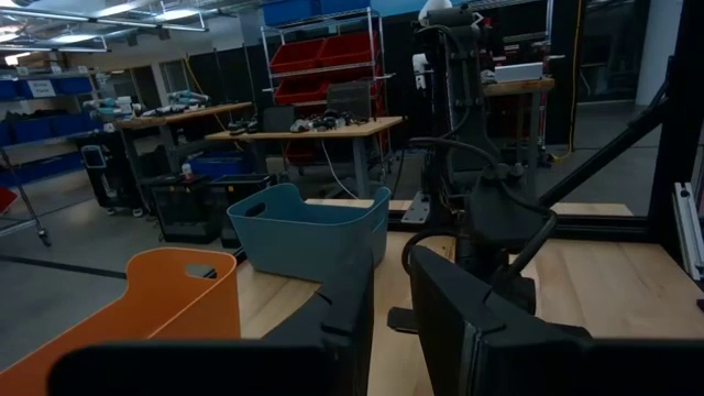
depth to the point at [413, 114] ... 364cm
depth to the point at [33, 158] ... 381cm
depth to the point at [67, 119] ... 382cm
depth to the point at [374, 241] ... 58cm
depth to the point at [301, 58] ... 355cm
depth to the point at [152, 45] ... 513cm
